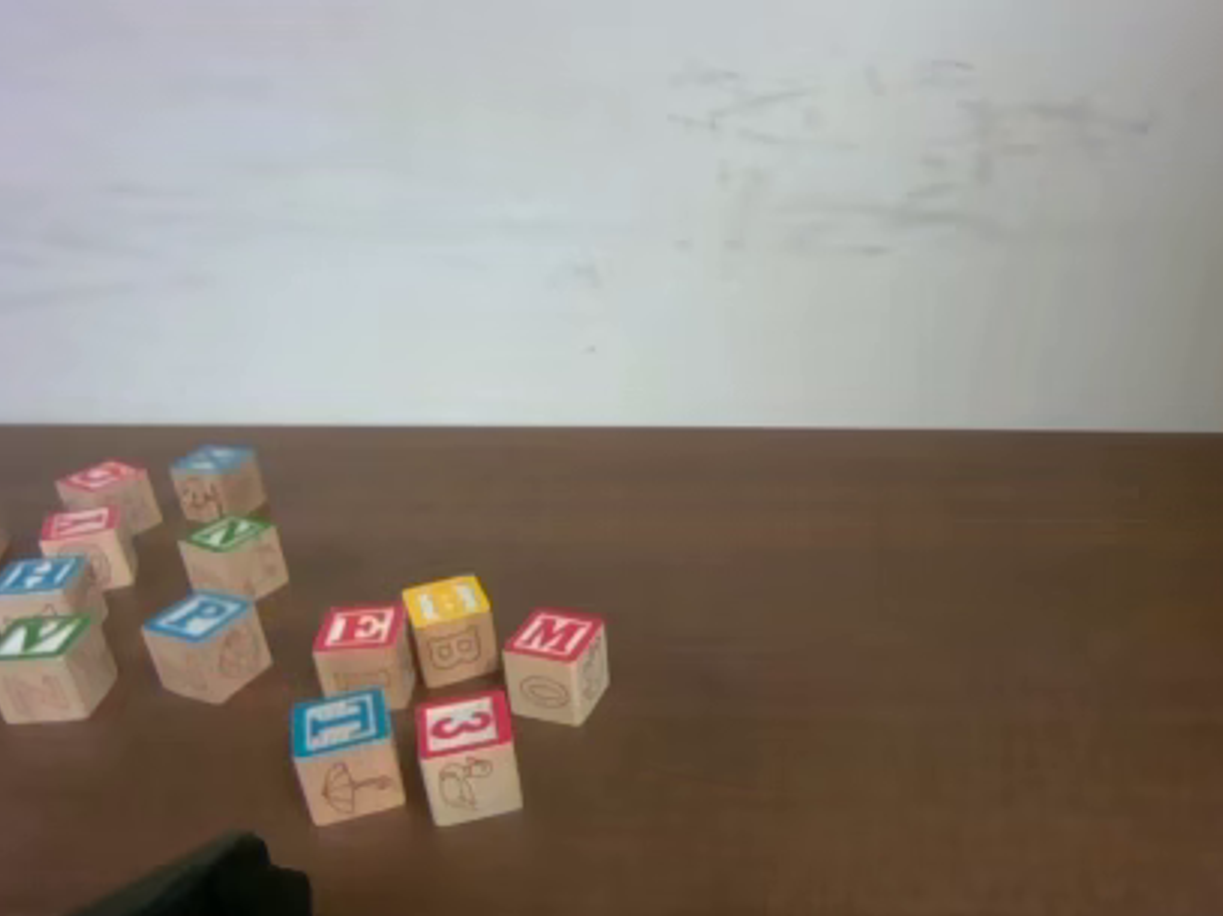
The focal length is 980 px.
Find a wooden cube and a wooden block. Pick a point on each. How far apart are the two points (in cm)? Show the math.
Wooden cube: at (347, 764), depth ≈ 32.3 cm
Wooden block: at (205, 641), depth ≈ 37.3 cm
Offset across the image ≈ 8.4 cm
Depth offset = 37.3 - 32.3 = 5.0 cm
Distance = √(offset across the image² + depth offset²) = √(8.4² + 5.0²) = 9.8 cm
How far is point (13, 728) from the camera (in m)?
0.372
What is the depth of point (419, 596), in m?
0.396
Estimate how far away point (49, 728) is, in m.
0.372
